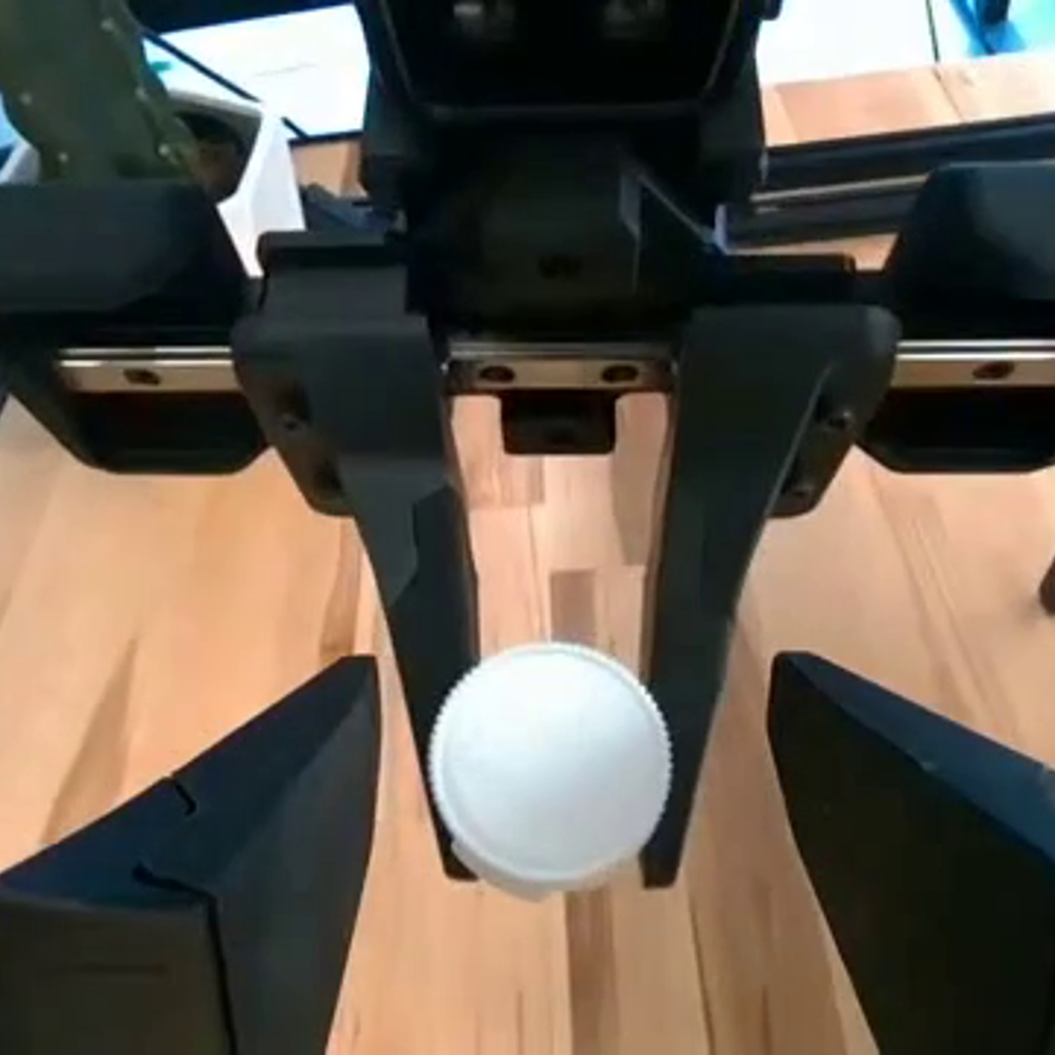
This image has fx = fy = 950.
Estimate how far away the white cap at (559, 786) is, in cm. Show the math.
Physical span: about 2.6 cm
Edges: (502, 655), (600, 881)
Span in pixels = sqrt((600 - 502)^2 + (881 - 655)^2) = 246 px
Depth = focal length * physical span / span in pixels = 950 * 2.6 / 246 = 10.0 cm
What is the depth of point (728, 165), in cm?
14.3
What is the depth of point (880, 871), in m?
0.081
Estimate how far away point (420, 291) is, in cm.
14.1
